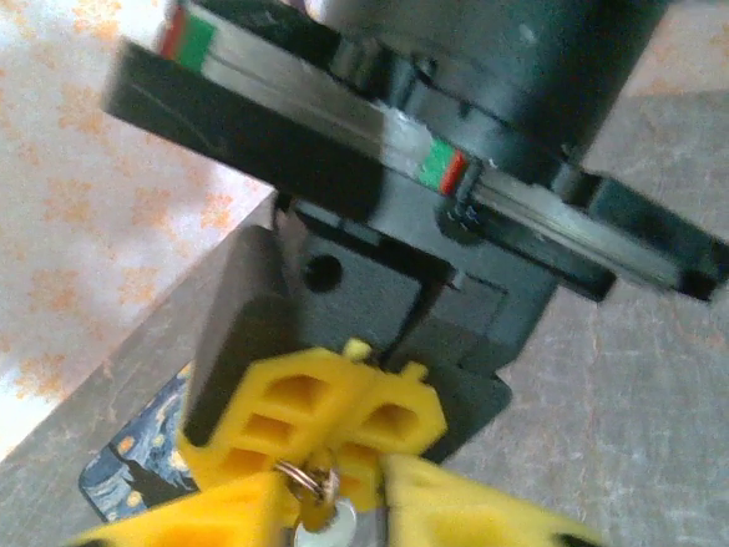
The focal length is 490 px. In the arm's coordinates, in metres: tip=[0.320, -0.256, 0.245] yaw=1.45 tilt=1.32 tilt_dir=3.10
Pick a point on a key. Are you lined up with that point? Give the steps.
Key: pixel (330, 543)
Spot straight below the gripper: (330, 481)
Error right in the image ≈ -0.009 m
Error up in the image ≈ -0.001 m
Image right, in the arm's axes = (cos(yaw), sin(yaw)) = (cos(1.45), sin(1.45)) = (0.121, 0.993)
Image up, in the arm's axes = (-sin(yaw), cos(yaw)) = (-0.993, 0.121)
Move = error right * image right + error up * image up = -0.009 * (0.121, 0.993) + (-0.001) * (-0.993, 0.121) = (0.000, -0.009) m
New position = tip + move = (0.320, -0.256) + (0.000, -0.009) = (0.320, -0.265) m
Length of the move = sqrt(0.000^2 + (-0.009)^2) = 0.009 m
Lined up (within 0.02 m)? 0.009 < 0.02, so yes
